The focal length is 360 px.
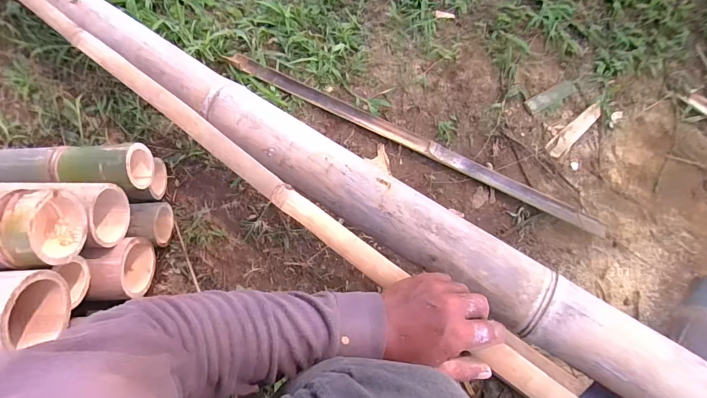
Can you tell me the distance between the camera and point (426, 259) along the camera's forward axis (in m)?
0.475

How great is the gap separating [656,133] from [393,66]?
620 millimetres

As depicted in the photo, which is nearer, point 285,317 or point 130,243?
point 285,317

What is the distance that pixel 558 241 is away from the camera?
0.700 m

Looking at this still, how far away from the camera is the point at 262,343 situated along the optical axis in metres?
0.289

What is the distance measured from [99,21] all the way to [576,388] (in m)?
0.996

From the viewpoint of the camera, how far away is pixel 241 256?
640mm

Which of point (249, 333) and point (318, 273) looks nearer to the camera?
point (249, 333)

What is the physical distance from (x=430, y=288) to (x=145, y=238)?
46.9 cm

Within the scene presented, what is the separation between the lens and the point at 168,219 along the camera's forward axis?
63.8 centimetres

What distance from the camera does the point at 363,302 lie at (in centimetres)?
34.0

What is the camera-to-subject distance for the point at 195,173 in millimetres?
700

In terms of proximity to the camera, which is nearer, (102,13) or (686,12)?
(102,13)

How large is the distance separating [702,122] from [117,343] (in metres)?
1.196

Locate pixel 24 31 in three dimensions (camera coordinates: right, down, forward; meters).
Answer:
(-0.742, -0.378, 0.806)

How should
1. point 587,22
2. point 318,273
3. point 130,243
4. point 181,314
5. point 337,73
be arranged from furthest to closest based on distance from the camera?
point 587,22 → point 337,73 → point 318,273 → point 130,243 → point 181,314

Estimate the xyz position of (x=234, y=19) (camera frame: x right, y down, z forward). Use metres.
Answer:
(-0.288, -0.435, 0.865)

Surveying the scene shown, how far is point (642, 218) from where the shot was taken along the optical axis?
2.399ft

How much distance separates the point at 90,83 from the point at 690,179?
1.335 metres

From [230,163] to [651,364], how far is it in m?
0.540

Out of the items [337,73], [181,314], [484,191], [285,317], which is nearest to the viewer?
[181,314]

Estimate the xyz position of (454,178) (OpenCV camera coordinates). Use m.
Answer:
(0.205, -0.042, 0.724)

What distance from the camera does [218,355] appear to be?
0.882ft
